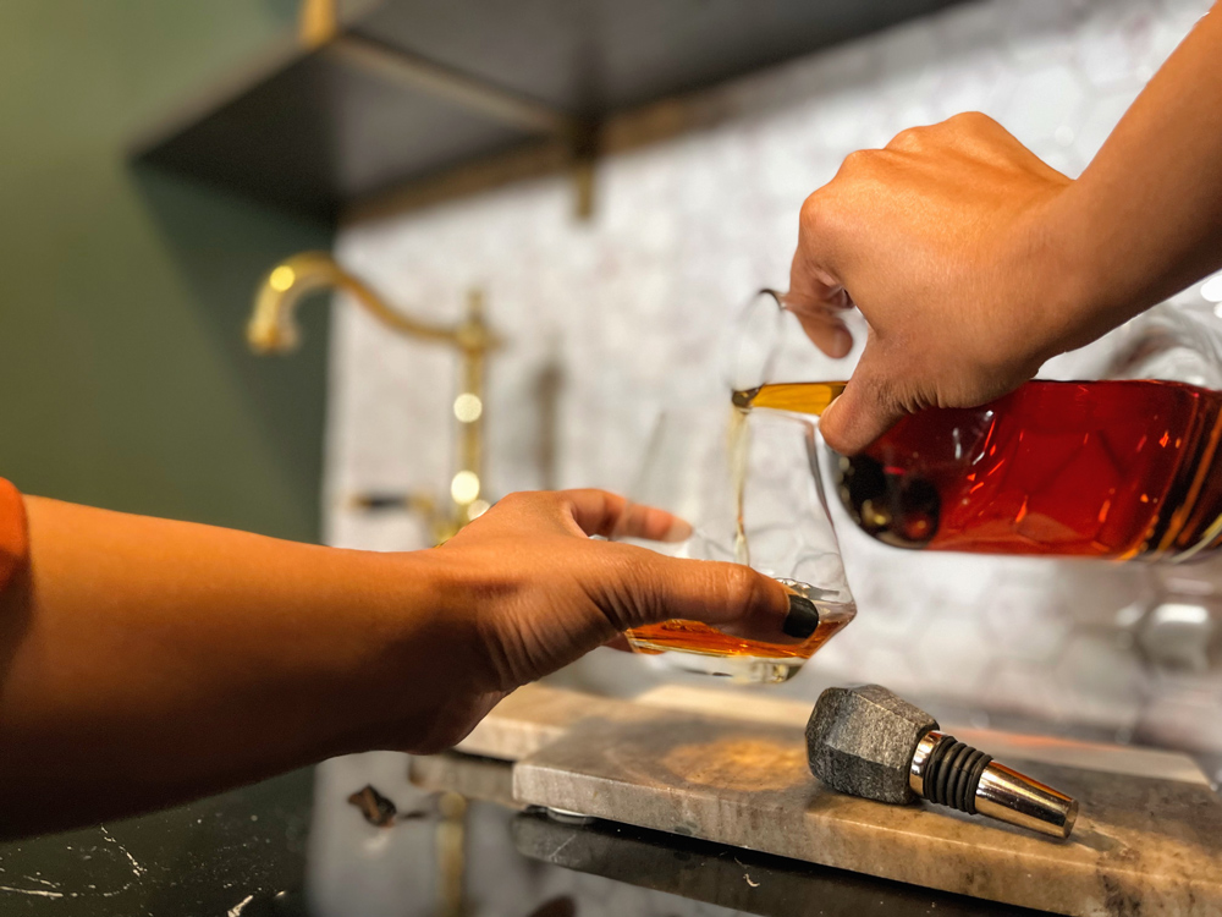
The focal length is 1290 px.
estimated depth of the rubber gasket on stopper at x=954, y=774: 39.7 cm
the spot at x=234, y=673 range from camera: 32.7 cm
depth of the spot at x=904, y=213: 38.6 cm
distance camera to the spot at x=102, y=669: 31.3 cm
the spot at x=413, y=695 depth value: 36.3 cm
